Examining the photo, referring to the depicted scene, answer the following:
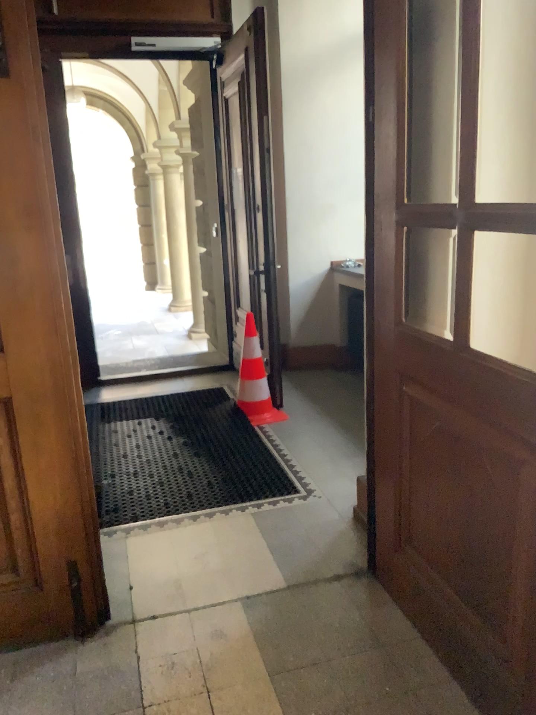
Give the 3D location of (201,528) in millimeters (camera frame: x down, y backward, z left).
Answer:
(835, -2805, 308)

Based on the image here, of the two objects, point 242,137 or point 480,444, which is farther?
point 242,137

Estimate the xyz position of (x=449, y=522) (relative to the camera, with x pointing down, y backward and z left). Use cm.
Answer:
(52, -179, -55)

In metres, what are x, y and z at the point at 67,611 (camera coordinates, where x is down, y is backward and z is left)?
(0.92, -2.10, 0.70)

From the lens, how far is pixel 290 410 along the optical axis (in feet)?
14.1

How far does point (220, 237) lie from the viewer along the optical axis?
4797mm

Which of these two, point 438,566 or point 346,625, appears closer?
point 438,566

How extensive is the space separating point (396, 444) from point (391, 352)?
328mm

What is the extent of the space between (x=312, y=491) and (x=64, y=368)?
1.64 metres

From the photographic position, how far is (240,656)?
2.00 meters

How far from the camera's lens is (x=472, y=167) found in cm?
156

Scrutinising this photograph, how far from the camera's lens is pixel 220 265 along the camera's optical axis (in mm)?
4855

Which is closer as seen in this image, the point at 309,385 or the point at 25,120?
the point at 25,120

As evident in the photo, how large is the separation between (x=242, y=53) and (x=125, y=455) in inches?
111

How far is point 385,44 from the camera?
6.29 ft

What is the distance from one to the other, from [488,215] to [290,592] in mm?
1606

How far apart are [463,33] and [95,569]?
2022 millimetres

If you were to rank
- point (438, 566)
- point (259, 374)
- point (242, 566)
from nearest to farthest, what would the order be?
point (438, 566) → point (242, 566) → point (259, 374)

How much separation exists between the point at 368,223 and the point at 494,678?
145cm

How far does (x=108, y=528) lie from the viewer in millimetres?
2758

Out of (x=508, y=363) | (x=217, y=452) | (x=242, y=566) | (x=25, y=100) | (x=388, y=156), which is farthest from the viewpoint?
(x=217, y=452)

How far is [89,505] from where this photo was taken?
2.07 metres

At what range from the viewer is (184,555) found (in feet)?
8.47
